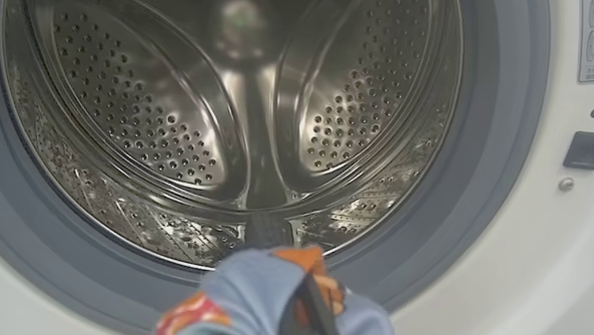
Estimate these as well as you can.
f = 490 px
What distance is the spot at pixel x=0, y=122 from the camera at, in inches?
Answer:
12.0 inches
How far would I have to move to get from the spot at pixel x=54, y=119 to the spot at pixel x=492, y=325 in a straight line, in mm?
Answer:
348 millimetres
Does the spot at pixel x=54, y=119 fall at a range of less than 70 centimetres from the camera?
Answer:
Yes
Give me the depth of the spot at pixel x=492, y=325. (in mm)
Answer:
338 millimetres
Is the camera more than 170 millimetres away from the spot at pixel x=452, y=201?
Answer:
Yes
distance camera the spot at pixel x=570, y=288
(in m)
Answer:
0.320 metres
